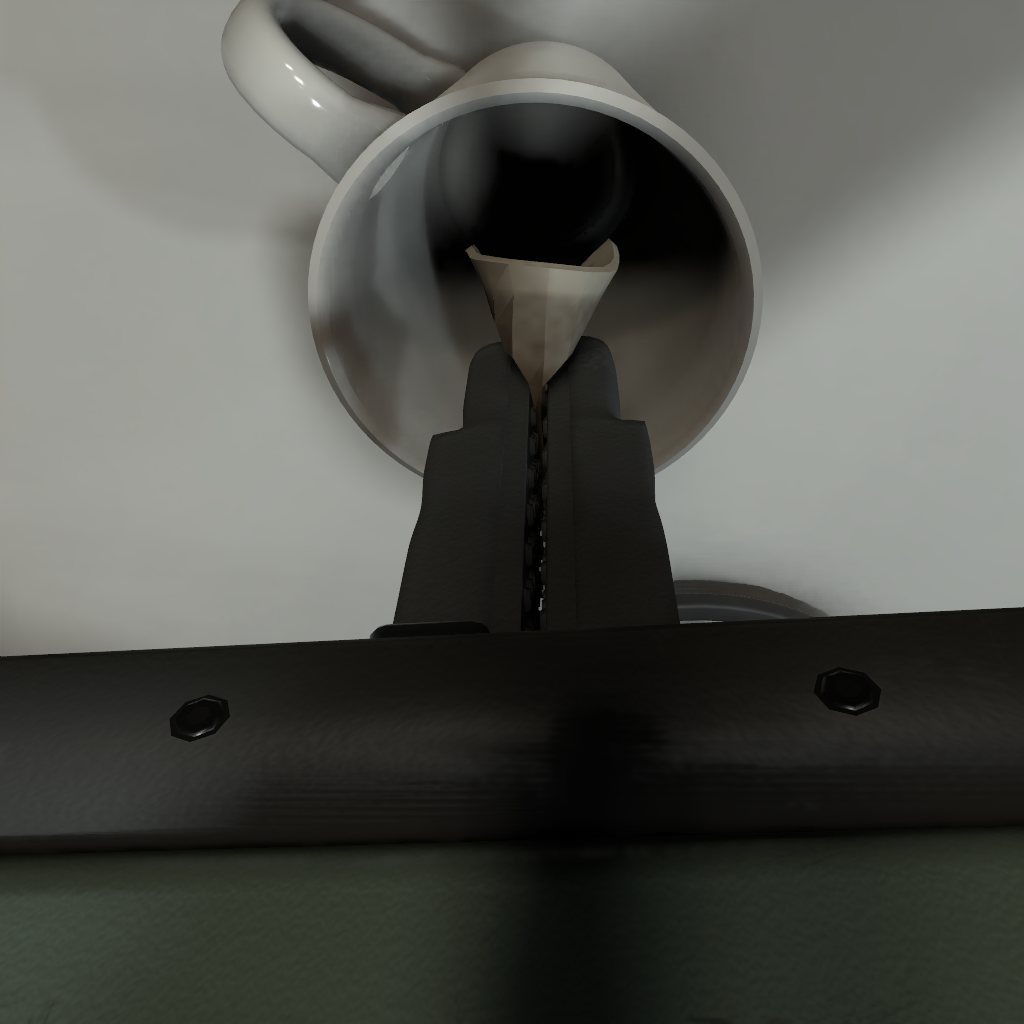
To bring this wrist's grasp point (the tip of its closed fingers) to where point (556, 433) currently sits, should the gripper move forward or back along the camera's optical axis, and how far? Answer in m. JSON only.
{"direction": "back", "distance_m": 0.032}

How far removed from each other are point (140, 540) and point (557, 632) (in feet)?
1.053

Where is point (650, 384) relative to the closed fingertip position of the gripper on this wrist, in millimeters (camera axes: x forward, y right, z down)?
(50, 26, -8)

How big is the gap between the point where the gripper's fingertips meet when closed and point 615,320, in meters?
0.087

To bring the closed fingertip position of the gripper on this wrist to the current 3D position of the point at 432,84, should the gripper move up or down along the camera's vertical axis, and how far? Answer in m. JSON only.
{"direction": "up", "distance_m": 0.084}

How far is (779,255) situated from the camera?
28.7 cm

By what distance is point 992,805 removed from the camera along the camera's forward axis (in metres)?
0.061

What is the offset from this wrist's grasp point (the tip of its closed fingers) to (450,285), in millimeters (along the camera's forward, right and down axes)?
(88, -22, -40)

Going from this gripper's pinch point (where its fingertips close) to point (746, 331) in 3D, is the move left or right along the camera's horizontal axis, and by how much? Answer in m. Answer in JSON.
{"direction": "right", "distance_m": 0.039}

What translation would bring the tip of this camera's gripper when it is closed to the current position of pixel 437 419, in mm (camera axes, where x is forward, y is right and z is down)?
(48, -22, 0)

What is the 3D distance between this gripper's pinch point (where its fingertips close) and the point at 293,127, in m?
0.067

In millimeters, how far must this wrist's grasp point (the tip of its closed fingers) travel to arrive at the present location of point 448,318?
85

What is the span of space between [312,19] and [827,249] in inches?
6.58

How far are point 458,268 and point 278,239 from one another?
0.224ft

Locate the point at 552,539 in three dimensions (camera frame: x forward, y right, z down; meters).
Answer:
(0.111, 0.005, 0.003)

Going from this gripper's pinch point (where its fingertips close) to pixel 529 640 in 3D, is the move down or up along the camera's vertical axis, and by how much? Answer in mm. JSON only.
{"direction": "down", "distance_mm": 32}

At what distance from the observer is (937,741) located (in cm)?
6.6

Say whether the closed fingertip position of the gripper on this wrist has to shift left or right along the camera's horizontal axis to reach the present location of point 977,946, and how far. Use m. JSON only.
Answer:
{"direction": "right", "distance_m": 0.021}

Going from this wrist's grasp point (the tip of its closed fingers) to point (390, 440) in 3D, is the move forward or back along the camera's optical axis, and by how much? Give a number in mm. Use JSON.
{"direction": "forward", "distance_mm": 34}

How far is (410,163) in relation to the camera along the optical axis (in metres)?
0.215
